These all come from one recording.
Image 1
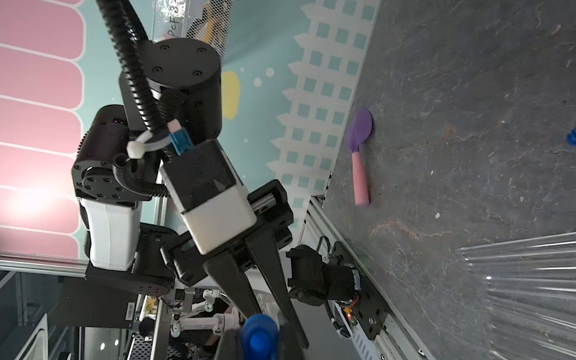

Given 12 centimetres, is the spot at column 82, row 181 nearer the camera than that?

No

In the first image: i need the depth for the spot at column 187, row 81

~20.0 centimetres

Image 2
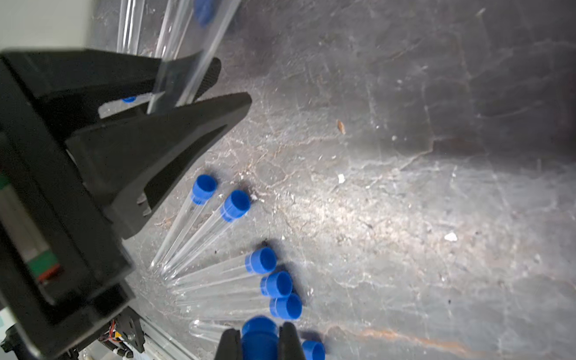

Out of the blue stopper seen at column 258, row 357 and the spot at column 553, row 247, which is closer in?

The blue stopper seen at column 258, row 357

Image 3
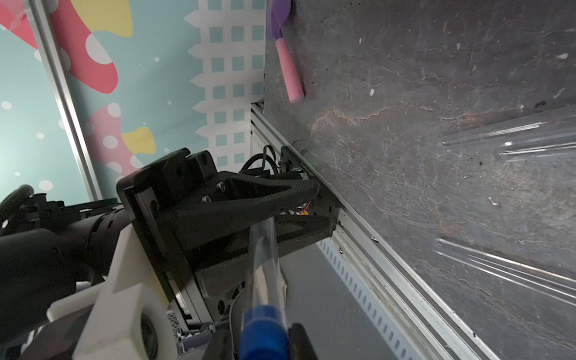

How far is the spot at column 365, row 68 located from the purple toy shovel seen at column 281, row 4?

~22.7 centimetres

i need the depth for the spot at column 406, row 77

~31.8 centimetres

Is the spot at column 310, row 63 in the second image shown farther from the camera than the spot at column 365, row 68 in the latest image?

No

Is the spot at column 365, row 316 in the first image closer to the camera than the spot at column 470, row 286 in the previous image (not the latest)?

No

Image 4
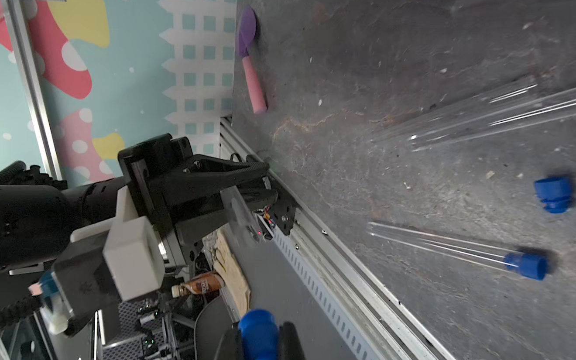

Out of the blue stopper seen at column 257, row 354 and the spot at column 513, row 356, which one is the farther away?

The spot at column 513, row 356

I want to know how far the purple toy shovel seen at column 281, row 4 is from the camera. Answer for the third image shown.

~50.2 centimetres

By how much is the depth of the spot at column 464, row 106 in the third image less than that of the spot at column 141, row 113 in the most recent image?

42.3 centimetres

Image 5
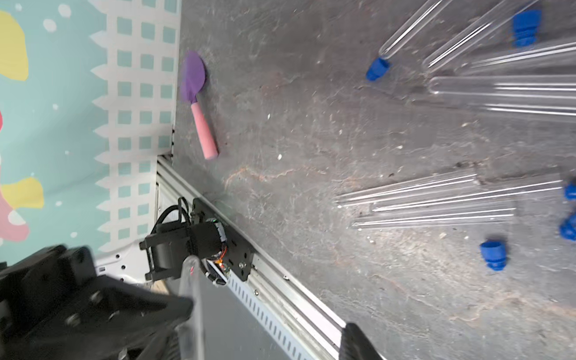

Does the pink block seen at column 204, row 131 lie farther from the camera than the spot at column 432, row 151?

Yes

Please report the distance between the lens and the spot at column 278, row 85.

~42.4 centimetres

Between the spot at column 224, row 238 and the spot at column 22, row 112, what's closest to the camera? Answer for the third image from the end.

The spot at column 224, row 238

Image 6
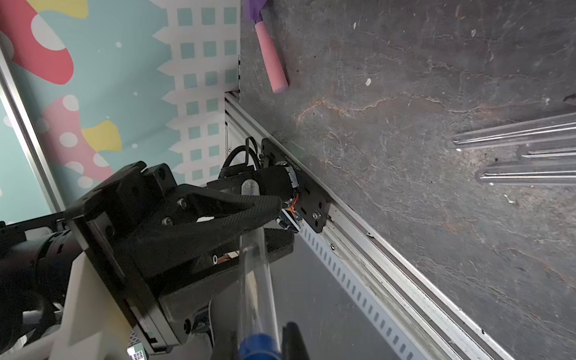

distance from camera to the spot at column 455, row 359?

~32.4 centimetres

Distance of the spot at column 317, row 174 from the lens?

~46.0 centimetres

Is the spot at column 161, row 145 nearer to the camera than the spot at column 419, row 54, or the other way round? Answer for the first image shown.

The spot at column 161, row 145

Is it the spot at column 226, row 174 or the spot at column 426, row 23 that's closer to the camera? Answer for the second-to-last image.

The spot at column 426, row 23

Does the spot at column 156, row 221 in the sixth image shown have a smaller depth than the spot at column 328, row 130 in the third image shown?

Yes

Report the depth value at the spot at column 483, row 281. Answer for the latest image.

~28.2 centimetres

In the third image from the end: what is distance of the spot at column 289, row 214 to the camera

~51.8 centimetres

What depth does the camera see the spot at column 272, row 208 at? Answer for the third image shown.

~16.2 centimetres

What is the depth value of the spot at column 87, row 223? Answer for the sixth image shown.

~14.3 centimetres

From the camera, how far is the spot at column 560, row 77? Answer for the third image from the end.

~20.9 centimetres

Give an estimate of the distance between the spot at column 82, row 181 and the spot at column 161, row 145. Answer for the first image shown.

~13.7 centimetres

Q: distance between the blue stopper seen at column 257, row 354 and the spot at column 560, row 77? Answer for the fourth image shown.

~24.6 centimetres

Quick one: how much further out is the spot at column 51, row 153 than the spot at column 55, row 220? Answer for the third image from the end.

~41.1 centimetres

